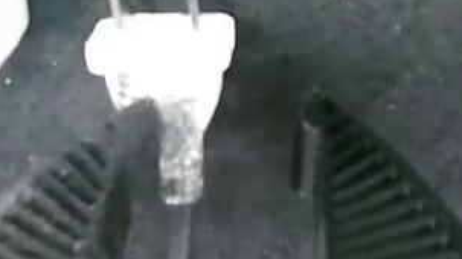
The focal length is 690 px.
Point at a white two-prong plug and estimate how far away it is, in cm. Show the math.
Location: (170, 60)
Edges: (86, 57), (221, 86)
Apparent size = √((221 - 86)² + (86 - 57)²) = 138 px
Real size ≈ 2.3 cm
Distance from the camera = focal length × real size / apparent size = 690 × 2.3 / 138 = 11.5 cm
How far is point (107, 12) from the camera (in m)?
0.12
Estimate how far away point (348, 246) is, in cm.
9.3
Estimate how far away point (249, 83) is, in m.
0.12
